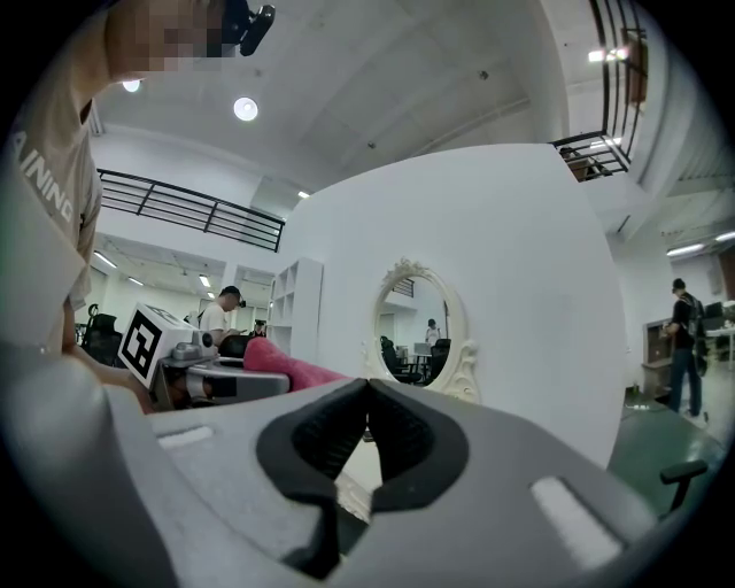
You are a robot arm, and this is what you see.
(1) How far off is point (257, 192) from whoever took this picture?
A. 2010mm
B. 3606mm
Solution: B
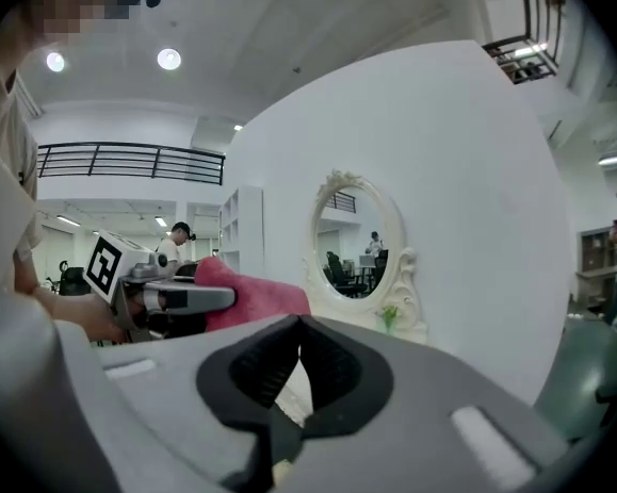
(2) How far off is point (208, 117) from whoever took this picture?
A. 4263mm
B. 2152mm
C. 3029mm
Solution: C
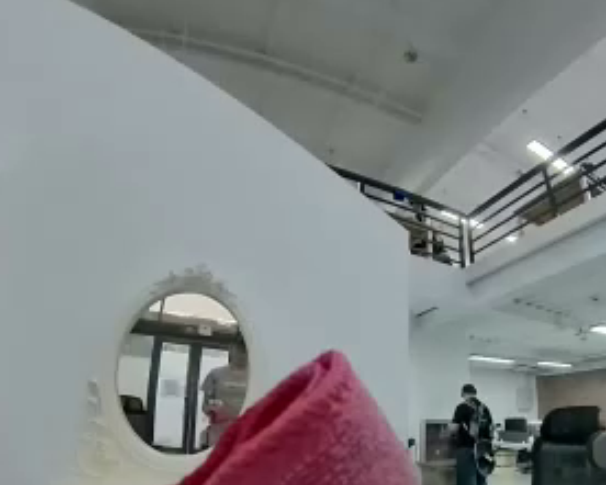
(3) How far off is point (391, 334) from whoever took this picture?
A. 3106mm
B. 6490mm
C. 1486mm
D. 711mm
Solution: C
